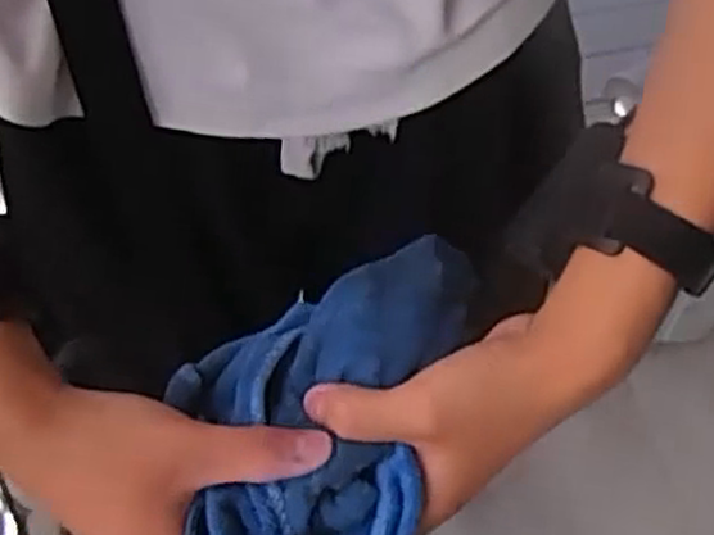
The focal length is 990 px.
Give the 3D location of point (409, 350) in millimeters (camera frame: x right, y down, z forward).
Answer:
(21, 35, 412)

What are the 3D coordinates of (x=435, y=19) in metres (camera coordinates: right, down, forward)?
(0.038, -0.119, 0.483)

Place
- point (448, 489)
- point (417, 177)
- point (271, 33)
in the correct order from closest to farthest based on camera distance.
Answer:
1. point (448, 489)
2. point (271, 33)
3. point (417, 177)

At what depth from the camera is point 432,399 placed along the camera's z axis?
1.274ft

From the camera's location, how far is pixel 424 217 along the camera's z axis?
60.5cm

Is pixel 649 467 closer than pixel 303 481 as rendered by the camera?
No

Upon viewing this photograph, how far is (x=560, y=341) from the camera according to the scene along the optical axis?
0.39m

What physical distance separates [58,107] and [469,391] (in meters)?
0.25

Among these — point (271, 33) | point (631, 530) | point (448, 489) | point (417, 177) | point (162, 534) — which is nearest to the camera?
point (162, 534)

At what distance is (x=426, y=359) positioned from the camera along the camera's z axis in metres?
0.41

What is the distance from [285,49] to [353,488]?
0.21m

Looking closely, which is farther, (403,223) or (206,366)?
(403,223)

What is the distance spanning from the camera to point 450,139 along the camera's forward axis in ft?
1.95

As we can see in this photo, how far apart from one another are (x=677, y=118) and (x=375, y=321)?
5.61 inches

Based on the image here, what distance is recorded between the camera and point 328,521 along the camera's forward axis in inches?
15.47

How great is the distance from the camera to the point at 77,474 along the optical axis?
0.37 metres

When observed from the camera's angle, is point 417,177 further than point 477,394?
Yes

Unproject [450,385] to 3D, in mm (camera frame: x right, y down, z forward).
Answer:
(36, 46, 390)

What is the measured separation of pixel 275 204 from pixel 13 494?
0.60 metres

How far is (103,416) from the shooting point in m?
0.37

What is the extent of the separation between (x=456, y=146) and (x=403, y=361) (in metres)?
0.22

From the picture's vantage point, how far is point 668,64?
1.279 ft

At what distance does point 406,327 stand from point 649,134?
0.12 m
